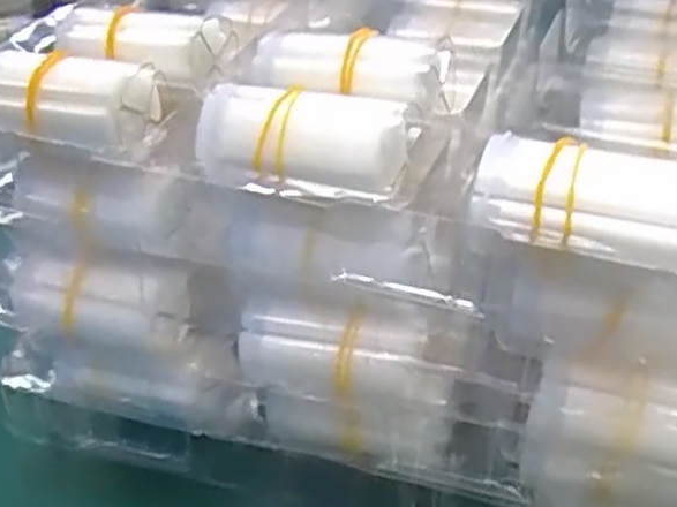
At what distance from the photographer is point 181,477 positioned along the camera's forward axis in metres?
0.380

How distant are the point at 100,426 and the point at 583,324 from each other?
210 millimetres

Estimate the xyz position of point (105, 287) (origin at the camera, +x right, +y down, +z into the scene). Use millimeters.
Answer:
(-89, 13, 330)

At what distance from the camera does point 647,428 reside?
277 millimetres

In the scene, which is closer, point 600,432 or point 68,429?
point 600,432

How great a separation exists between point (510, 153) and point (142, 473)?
227 millimetres

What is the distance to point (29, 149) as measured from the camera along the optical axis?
0.341m

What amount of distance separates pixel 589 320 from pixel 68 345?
0.209 metres

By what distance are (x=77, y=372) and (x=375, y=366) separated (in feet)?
0.466

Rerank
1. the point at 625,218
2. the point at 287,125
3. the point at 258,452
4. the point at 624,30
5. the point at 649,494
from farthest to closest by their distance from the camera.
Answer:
the point at 624,30 → the point at 258,452 → the point at 649,494 → the point at 287,125 → the point at 625,218

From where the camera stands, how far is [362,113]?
28.0cm

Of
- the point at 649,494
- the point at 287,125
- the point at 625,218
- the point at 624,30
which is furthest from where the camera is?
the point at 624,30

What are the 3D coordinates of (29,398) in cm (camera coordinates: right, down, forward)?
(-13.1, 6.1, 36.2)

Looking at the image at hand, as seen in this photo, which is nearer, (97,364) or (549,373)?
(549,373)

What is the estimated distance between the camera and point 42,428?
0.372 metres

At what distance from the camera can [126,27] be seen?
34.8 cm

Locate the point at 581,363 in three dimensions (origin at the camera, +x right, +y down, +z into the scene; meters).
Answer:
(0.079, 0.036, 0.285)

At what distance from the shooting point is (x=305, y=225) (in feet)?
0.994

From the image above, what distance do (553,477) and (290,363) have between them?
107 mm

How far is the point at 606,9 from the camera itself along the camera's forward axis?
17.04 inches

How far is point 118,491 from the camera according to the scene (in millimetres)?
393

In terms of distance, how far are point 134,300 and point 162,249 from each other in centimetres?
2.2

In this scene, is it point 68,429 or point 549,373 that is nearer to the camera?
point 549,373
